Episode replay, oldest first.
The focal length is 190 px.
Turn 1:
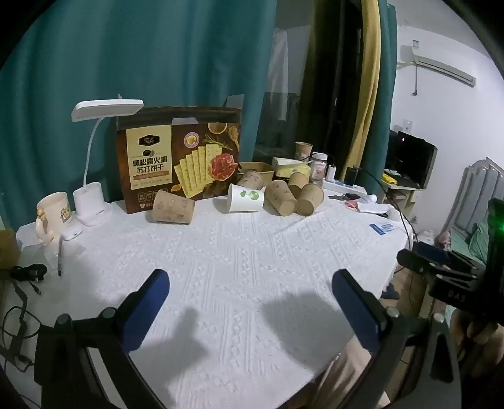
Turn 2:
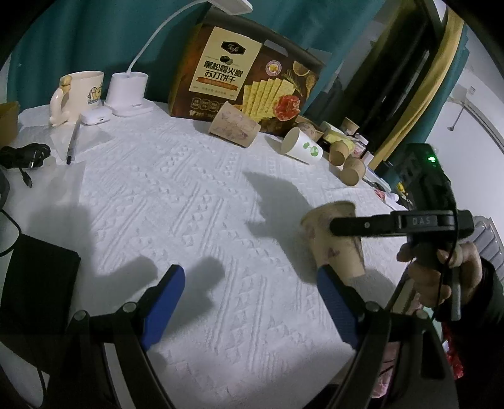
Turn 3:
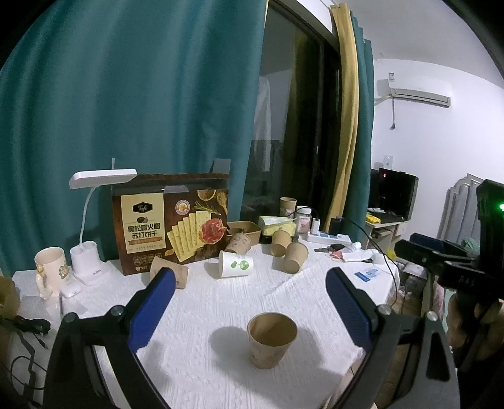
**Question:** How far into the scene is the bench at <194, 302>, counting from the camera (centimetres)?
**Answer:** 38.3 cm.

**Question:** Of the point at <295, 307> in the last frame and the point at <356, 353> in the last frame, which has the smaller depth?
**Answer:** The point at <356, 353> in the last frame.

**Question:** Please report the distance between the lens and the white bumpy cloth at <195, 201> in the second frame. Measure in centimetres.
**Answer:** 21.5 cm.

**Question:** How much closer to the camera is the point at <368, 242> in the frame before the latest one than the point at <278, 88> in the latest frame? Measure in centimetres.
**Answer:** 100.0 cm.

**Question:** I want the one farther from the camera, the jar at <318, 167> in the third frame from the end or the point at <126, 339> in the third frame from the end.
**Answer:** The jar at <318, 167> in the third frame from the end.

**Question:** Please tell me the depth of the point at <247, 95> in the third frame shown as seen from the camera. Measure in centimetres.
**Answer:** 53.9 cm.

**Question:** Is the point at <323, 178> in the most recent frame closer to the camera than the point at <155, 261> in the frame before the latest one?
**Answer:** No.

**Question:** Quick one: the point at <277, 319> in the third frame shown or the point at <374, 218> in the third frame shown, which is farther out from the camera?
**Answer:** The point at <374, 218> in the third frame shown.

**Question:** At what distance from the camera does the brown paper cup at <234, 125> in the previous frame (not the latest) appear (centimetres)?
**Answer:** 32.2 cm.

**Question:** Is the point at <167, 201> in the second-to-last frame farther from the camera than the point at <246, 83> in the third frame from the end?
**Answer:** No.

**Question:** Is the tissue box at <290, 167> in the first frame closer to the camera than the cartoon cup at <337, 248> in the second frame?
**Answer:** No.

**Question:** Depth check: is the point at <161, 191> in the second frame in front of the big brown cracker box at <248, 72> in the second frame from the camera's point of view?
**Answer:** Yes.

